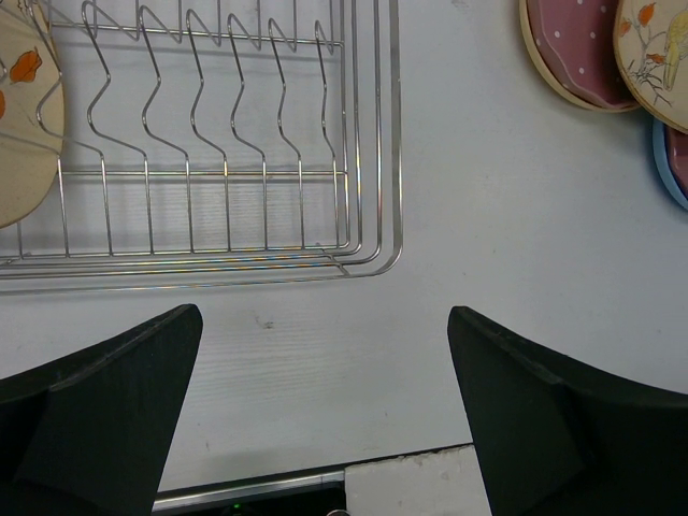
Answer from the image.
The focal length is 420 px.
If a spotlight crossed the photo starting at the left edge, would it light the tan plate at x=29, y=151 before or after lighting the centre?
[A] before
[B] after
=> [A]
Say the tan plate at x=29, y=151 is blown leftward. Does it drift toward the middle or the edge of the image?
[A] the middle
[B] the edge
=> [B]
